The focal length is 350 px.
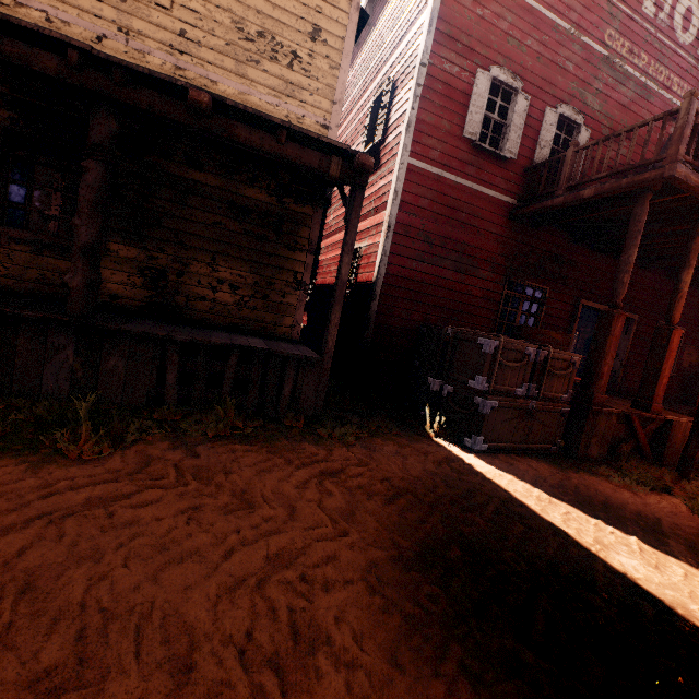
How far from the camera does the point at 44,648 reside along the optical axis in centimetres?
151

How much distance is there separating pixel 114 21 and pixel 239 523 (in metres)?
7.20

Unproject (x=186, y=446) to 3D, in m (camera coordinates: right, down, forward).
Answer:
(-1.70, 1.01, 3.65)

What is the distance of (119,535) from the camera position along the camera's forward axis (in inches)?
88.1

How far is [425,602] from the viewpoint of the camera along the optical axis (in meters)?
2.20

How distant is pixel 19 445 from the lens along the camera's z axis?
119 inches

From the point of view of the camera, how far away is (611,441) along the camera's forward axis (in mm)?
6586

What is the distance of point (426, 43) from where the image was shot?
688cm

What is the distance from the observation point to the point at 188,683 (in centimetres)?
151

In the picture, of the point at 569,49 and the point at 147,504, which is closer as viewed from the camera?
the point at 147,504

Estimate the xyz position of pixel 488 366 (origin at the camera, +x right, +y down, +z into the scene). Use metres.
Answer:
(2.14, 0.26, 5.37)

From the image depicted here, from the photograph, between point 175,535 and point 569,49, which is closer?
point 175,535

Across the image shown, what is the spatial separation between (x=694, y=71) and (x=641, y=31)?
2.28 m

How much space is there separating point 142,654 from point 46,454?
2.22 m

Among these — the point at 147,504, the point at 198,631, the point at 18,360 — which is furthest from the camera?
the point at 18,360

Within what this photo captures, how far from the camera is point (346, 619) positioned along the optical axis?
1.96 meters

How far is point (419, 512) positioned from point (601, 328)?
503 cm

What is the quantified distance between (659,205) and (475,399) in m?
5.33

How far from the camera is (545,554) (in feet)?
9.89

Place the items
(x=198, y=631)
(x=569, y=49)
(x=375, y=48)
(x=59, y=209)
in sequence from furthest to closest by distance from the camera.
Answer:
(x=375, y=48) → (x=569, y=49) → (x=59, y=209) → (x=198, y=631)

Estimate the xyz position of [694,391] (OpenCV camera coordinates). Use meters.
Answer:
(10.91, 1.33, 11.07)

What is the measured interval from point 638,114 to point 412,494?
37.9ft

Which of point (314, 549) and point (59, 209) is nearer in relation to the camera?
point (314, 549)
